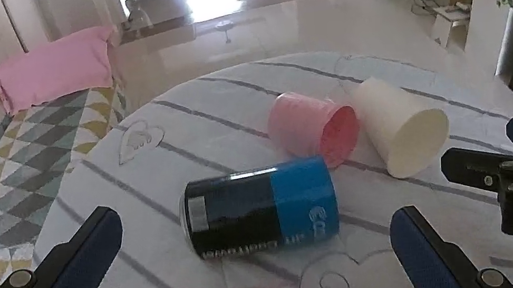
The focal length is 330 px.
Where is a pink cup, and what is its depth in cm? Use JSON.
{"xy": [309, 126], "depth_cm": 26.7}
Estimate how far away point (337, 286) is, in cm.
20.4
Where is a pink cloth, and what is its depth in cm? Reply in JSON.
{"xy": [63, 67], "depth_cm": 114.5}
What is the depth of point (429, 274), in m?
0.073
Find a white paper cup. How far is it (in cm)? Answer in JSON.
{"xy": [408, 133], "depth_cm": 24.0}
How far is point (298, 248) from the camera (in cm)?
23.4
